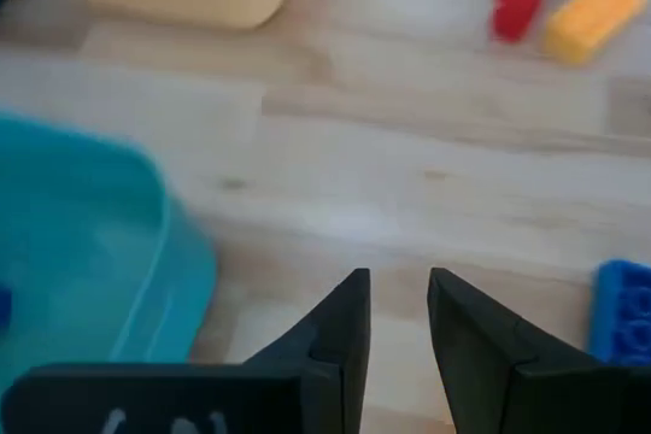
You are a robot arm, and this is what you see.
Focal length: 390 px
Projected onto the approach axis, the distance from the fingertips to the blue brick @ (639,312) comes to 6 centimeters.
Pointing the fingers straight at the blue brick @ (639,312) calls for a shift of 12 centimeters right and 5 centimeters down.
